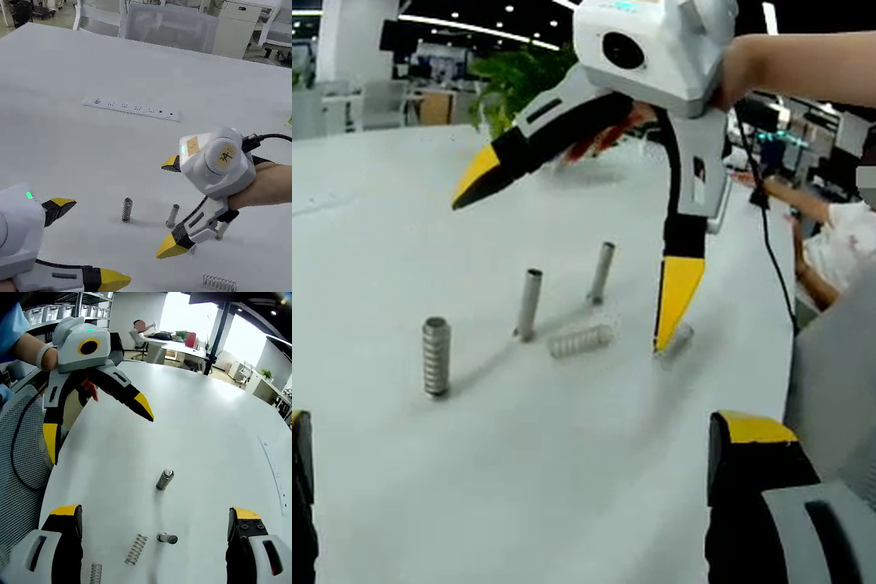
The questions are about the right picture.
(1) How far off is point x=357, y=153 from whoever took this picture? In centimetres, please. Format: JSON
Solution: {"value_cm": 63.1}
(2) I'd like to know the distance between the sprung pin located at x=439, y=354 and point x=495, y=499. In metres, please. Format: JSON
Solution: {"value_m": 0.085}
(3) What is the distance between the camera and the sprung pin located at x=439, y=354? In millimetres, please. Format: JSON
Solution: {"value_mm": 179}
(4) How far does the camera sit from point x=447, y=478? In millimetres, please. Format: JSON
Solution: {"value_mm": 157}
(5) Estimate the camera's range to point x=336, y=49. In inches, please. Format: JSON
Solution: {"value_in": 110.5}
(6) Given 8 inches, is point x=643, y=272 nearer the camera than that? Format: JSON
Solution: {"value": false}
